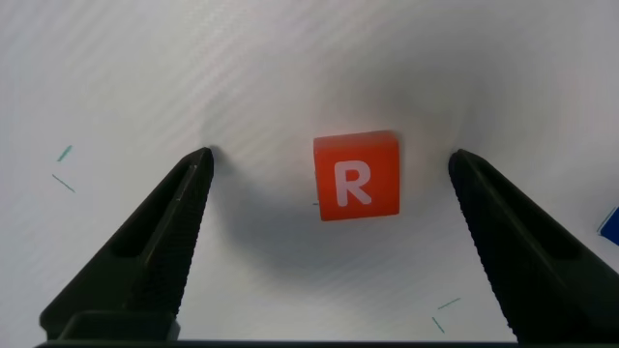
Input: Let me know the depth of the block seen at [355, 158]. I need it in centimetres.
Output: ~10.6 cm
Input: Does the block seen at [355, 158] surpass 4 cm in width?
Output: no
